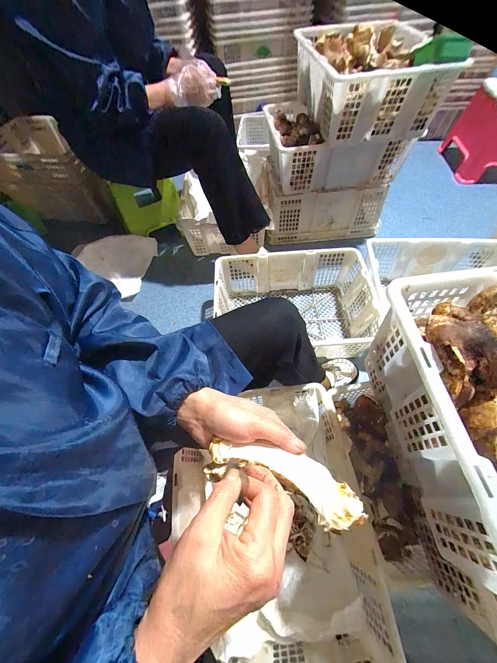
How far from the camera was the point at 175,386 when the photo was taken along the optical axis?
0.25 m

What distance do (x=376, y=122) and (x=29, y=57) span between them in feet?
3.10

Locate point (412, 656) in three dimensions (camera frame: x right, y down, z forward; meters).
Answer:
(0.318, 0.629, 0.483)

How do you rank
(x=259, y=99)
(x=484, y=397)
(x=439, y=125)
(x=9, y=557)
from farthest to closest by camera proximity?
1. (x=259, y=99)
2. (x=439, y=125)
3. (x=484, y=397)
4. (x=9, y=557)

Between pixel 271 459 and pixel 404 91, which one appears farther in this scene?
pixel 404 91

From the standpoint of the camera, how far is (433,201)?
44.50 inches

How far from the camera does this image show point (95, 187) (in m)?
1.05

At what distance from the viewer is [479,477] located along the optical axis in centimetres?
22.1

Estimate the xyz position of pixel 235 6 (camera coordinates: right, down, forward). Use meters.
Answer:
(-0.047, -1.128, 0.864)

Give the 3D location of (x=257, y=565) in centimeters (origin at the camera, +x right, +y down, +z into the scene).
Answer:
(0.6, 15.2, 16.2)

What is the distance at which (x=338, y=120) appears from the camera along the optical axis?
673mm

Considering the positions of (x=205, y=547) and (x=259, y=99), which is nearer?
(x=205, y=547)

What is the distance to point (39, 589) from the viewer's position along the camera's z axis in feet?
0.42

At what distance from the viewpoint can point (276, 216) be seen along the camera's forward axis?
99.2 centimetres

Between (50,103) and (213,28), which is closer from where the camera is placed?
(50,103)

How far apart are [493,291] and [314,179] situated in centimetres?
71.9

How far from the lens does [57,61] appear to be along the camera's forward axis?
622 millimetres

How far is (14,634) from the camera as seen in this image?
0.12 metres

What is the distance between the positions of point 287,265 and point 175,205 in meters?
0.56

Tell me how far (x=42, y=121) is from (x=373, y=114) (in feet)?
4.65

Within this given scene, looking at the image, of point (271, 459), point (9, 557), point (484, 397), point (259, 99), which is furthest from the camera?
point (259, 99)

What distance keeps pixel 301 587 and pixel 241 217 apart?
39.30 inches

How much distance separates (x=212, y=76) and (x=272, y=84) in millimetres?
720
